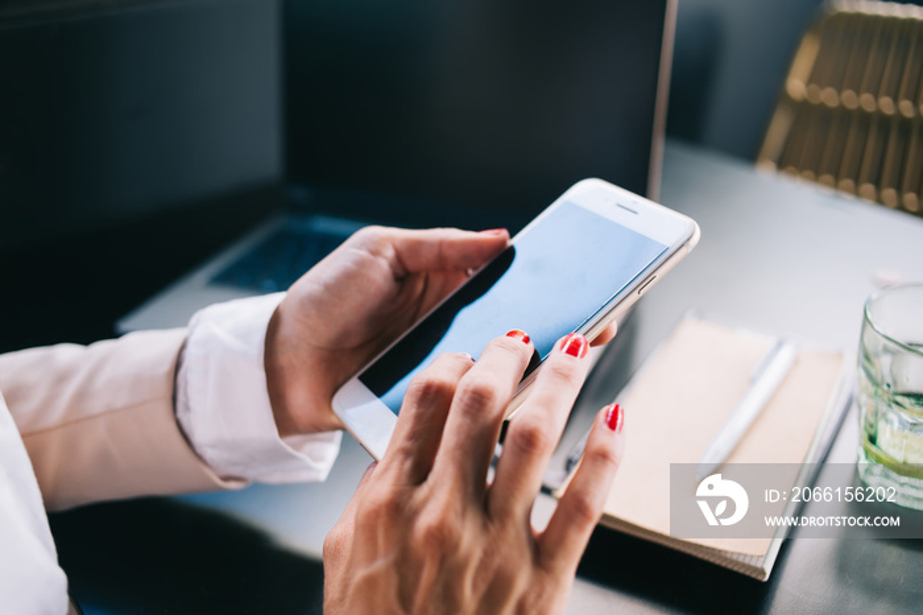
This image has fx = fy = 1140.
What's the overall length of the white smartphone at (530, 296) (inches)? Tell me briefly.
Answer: Estimated 6.7 in.
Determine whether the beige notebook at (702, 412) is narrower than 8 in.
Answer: Yep.
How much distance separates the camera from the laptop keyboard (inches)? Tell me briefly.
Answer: About 26.5 in from the camera.
